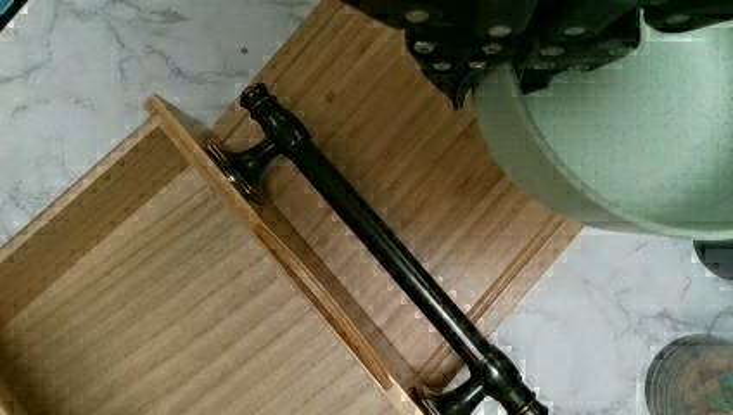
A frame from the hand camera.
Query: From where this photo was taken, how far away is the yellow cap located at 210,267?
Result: The camera can't see the yellow cap from here.
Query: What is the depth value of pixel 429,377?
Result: 430 millimetres
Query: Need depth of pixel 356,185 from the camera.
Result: 455 millimetres
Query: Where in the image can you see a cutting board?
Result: 415,156
